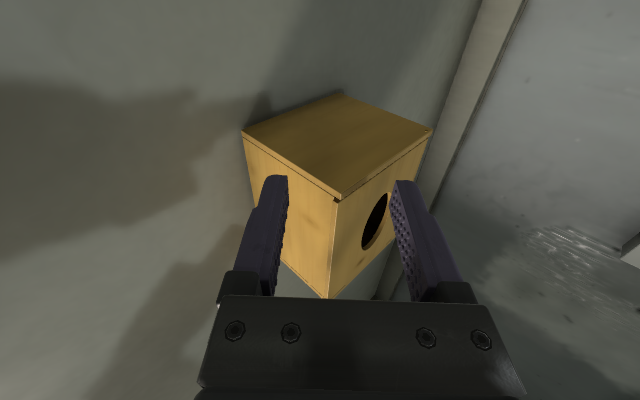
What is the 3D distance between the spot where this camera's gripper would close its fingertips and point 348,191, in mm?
10

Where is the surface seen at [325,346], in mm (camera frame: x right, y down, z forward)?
(1, 33, 60)

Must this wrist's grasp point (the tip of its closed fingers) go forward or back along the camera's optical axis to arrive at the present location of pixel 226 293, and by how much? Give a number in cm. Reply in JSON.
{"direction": "back", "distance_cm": 5.4}

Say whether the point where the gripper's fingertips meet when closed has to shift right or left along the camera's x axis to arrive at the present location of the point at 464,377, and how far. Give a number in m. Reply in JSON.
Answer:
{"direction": "right", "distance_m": 0.021}

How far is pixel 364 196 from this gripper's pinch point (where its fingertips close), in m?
0.03

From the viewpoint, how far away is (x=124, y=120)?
0.421 ft

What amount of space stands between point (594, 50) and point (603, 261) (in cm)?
30.1

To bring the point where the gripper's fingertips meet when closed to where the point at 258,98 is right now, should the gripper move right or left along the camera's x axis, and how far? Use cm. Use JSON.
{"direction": "left", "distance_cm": 5.1}

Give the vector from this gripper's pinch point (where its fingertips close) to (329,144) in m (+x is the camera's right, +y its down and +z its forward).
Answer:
(-0.004, -0.030, 0.038)

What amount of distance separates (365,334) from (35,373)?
21.8 cm

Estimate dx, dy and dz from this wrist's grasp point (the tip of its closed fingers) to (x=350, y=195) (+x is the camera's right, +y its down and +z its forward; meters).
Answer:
(0.007, 0.002, 0.013)

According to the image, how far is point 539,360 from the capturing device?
1.834 ft

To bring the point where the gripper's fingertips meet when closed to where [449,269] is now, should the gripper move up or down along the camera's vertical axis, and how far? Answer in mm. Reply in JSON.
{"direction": "down", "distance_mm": 28}

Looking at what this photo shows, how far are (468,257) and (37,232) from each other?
25.06 inches

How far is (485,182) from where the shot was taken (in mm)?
468

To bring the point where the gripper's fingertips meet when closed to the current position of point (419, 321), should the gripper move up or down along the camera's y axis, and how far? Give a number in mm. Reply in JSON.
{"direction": "down", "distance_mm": 34}

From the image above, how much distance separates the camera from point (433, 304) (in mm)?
69

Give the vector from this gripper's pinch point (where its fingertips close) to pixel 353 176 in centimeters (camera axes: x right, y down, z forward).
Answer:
(0.8, -0.8, 1.5)

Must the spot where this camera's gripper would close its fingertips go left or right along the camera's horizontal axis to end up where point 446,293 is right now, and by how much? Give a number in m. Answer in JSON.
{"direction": "right", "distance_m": 0.028}

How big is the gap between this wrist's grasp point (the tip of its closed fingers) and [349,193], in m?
0.01
